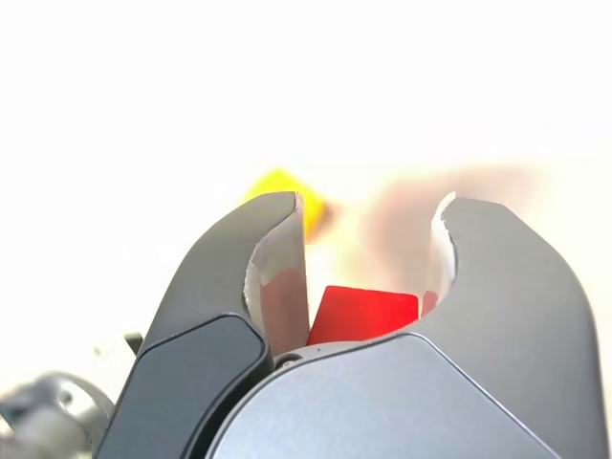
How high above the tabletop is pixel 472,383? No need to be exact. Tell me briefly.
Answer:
It's 17 cm up.
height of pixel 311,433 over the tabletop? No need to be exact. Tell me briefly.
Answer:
It's 18 cm up.
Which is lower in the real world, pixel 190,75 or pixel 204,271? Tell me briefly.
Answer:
Pixel 190,75 is lower.
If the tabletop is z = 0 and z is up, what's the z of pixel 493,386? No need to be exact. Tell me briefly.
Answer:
Its height is 17 cm.
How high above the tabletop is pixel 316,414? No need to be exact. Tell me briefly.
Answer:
Its height is 18 cm.
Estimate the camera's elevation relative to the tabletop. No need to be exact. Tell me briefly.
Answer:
It's 22 cm up.
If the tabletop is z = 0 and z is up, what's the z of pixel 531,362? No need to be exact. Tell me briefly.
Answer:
Its height is 17 cm.
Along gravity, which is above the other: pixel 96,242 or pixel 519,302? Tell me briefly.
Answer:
Pixel 519,302 is higher.
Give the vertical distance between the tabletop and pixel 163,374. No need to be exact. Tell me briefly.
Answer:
Its height is 17 cm.
